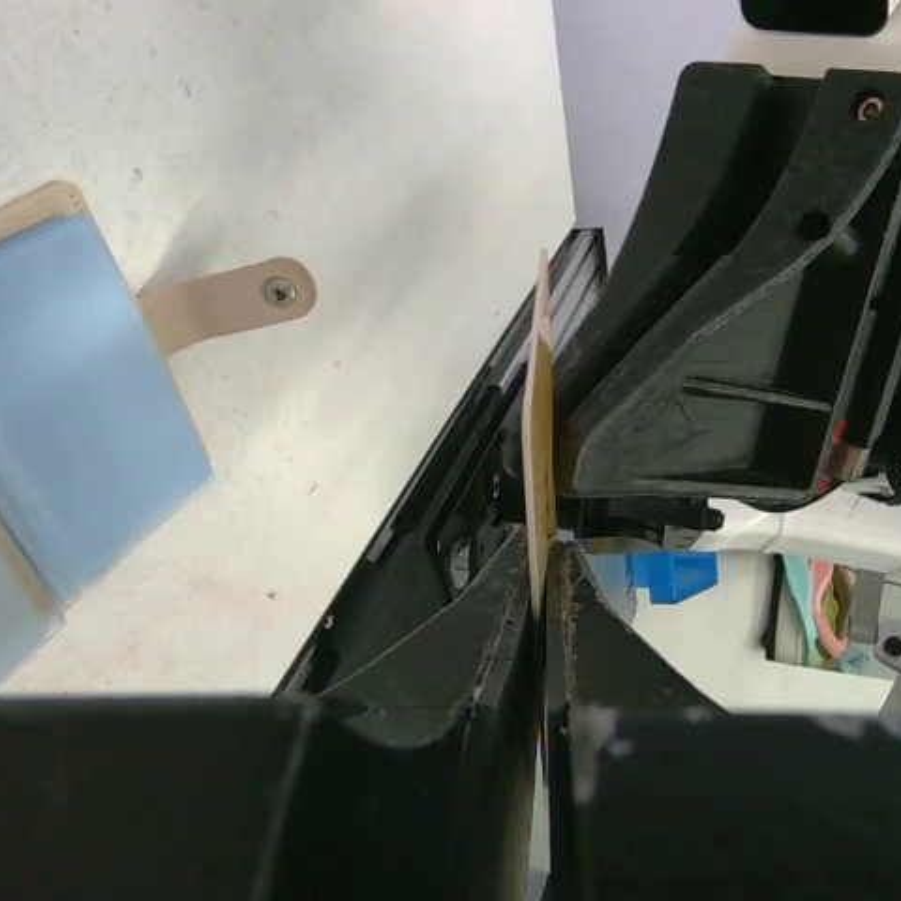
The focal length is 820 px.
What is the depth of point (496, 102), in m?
0.520
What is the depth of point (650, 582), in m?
1.097
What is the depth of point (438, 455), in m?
0.484
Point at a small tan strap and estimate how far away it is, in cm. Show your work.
Pixel: (259, 295)
Edge pixels: (221, 272), (238, 332)
Apparent size = √((238 − 221)² + (332 − 272)²) = 62 px
Physical size ≈ 2.0 cm
Depth = focal length × physical size ÷ apparent size = 820 × 2.0 ÷ 62 = 26.5 cm
